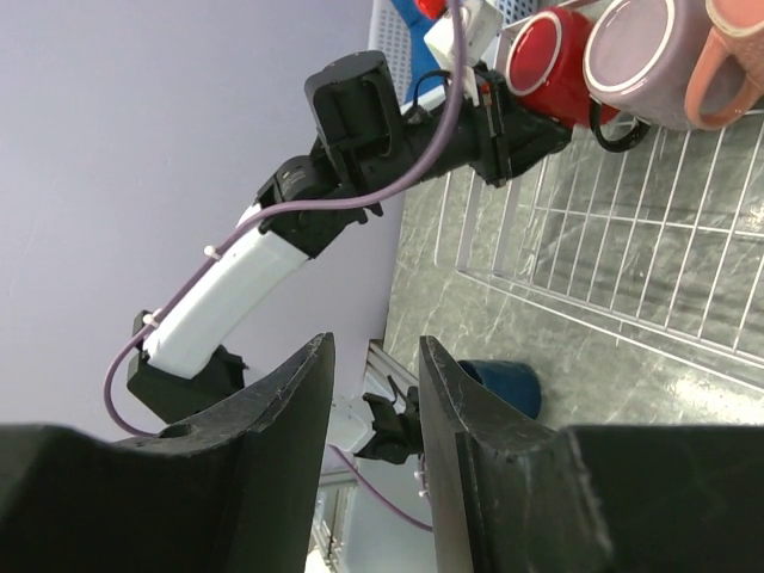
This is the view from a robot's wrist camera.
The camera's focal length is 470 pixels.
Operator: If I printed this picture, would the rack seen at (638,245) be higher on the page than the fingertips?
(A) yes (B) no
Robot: A
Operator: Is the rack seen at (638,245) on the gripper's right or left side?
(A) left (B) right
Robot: B
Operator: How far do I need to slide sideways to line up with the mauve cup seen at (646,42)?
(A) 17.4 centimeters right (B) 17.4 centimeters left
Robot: A
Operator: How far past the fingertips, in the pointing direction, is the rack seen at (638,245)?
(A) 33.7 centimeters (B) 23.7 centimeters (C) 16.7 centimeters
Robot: B
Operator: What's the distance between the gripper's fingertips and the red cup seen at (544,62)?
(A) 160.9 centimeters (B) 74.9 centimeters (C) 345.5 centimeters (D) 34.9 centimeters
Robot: D
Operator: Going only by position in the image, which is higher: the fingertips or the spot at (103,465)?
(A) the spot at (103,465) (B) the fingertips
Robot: B
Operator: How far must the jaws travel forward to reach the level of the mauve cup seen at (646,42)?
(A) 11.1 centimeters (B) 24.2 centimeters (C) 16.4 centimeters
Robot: B
